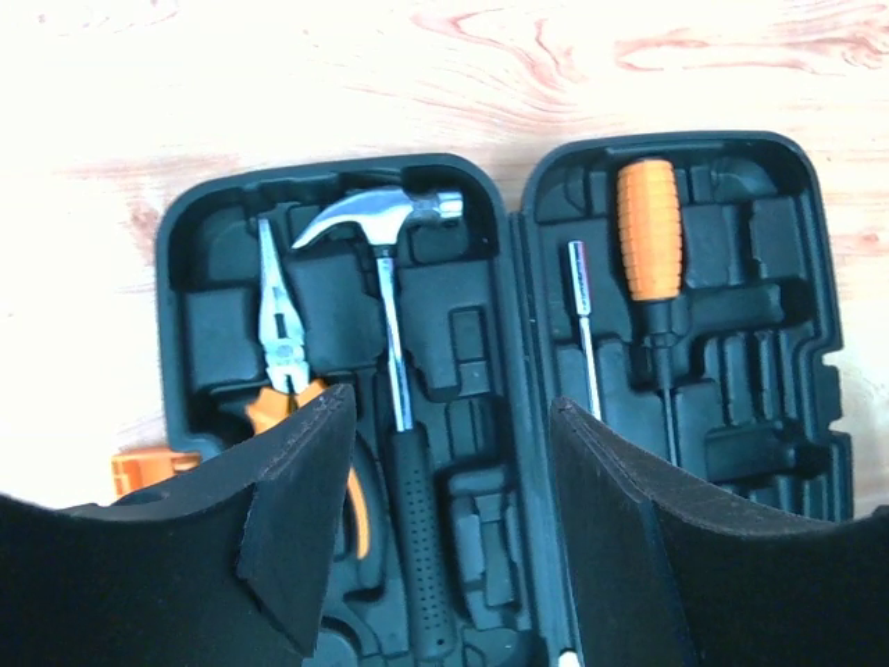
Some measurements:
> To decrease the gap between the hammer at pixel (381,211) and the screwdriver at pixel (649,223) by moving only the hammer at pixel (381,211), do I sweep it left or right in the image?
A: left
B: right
B
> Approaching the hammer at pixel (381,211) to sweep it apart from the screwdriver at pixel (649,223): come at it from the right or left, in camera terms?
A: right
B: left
A
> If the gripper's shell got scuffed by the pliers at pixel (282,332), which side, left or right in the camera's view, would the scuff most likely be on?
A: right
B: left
B
